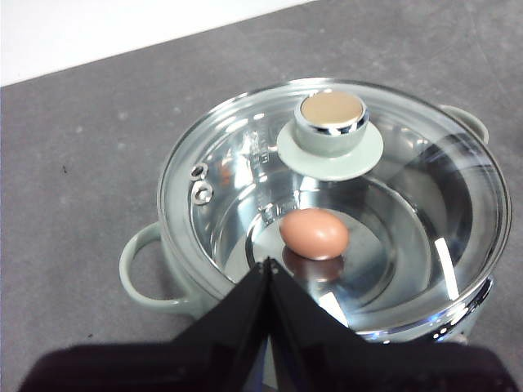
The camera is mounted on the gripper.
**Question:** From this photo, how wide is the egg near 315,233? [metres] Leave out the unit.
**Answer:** 0.056

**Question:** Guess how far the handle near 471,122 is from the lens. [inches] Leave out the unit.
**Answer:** 12.3

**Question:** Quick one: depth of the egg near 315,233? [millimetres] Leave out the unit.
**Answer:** 298

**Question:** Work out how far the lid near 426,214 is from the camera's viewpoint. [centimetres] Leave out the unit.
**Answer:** 31.0

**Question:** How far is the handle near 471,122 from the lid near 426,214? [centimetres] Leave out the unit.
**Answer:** 8.6

